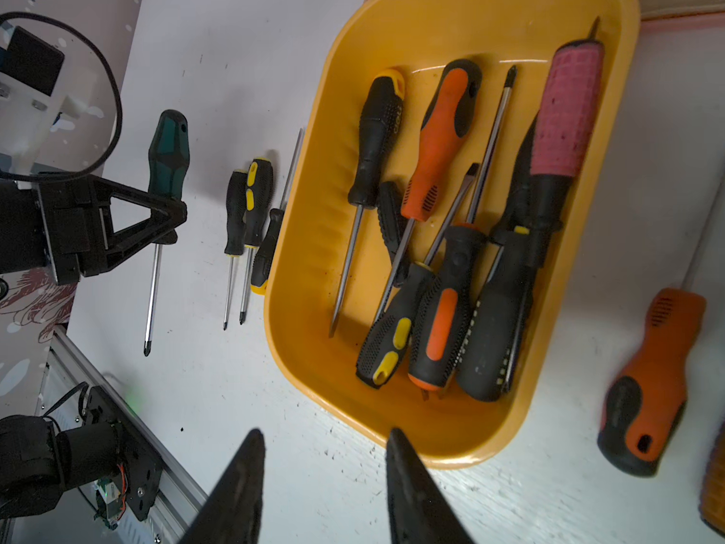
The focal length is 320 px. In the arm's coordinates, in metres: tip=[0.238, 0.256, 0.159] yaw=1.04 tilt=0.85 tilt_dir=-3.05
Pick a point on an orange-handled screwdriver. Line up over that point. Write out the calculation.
Orange-handled screwdriver: at (647, 394)
Going straight down, the gripper lands at: (432, 386)
Gap right in the picture: about 0.095 m
Gap up in the picture: about 0.005 m (as if seen from straight overhead; perspective puts the point's pixel below the landing spot)
Picture right, in the arm's axes = (cos(yaw), sin(yaw)) = (cos(1.04), sin(1.04)) = (0.506, 0.862)
Picture up, in the arm's axes = (-sin(yaw), cos(yaw)) = (-0.862, 0.506)
Move = gap right * picture right + gap up * picture up = 0.095 * (0.506, 0.862) + 0.005 * (-0.862, 0.506) = (0.044, 0.084) m
New position = tip + move = (0.238, 0.256) + (0.044, 0.084) = (0.282, 0.340) m
Length of the move = sqrt(0.044^2 + 0.084^2) = 0.095 m
Already lined up (within 0.02 m)? 0.095 >= 0.02, so no
